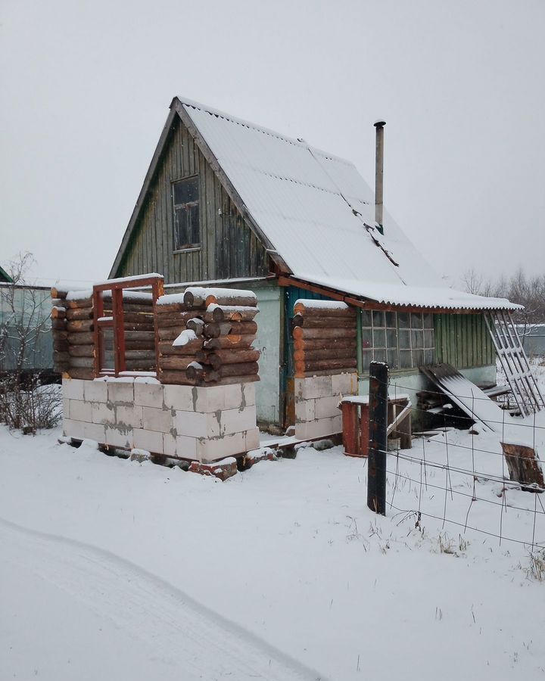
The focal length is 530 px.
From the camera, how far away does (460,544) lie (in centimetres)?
505

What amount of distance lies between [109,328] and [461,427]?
25.5 ft

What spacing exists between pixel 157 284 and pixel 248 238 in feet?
11.3

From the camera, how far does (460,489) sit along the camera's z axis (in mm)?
7066

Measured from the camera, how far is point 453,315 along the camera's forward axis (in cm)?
1371

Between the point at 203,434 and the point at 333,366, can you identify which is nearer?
the point at 203,434

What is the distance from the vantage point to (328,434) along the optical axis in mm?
9680

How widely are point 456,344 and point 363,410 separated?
232 inches

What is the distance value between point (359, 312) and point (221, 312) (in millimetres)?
4013

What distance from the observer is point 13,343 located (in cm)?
1697

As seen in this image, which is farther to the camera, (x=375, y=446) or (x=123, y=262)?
(x=123, y=262)

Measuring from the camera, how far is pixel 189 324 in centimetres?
729

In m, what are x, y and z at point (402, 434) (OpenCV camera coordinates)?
(2.44, 1.77, 9.88)

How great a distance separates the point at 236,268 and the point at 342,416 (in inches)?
155

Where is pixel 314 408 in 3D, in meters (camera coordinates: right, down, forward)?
(0.75, 1.21, 9.40)

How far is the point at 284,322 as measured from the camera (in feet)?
34.2

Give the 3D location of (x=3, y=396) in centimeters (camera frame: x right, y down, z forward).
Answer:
(-576, 119, 1125)

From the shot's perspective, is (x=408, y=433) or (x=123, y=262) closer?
(x=408, y=433)

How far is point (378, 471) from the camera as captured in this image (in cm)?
579

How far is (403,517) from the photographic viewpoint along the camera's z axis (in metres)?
5.84

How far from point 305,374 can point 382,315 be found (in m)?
2.78

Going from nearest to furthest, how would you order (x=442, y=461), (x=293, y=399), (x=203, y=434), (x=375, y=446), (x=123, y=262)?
1. (x=375, y=446)
2. (x=203, y=434)
3. (x=442, y=461)
4. (x=293, y=399)
5. (x=123, y=262)

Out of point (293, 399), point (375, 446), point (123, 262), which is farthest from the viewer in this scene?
point (123, 262)
